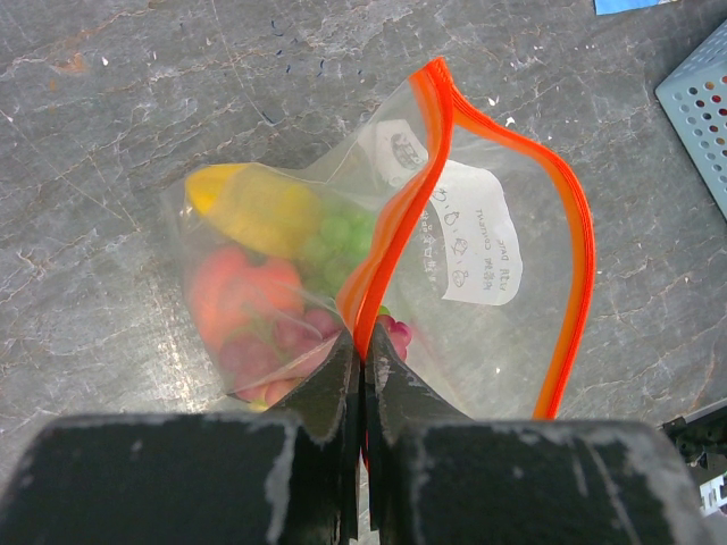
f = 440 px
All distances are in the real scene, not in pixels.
Input: How far is it from the point at <594, 313> over to the point at <491, 83>?
Output: About 24.9 centimetres.
Input: If I'm looking through this camera, how far away is the point at <594, 313>?
Output: About 44.9 centimetres.
Input: What's the distance from my viewpoint to the point at <331, 240>?
Output: About 35.3 centimetres.
Input: The point at <593, 414> vs the point at <205, 304>: how much deeper into the scene is the first?
Output: About 12.2 centimetres.
Input: How far does the point at <491, 83> lie from the point of view of this shot?
Output: About 40.0 centimetres.
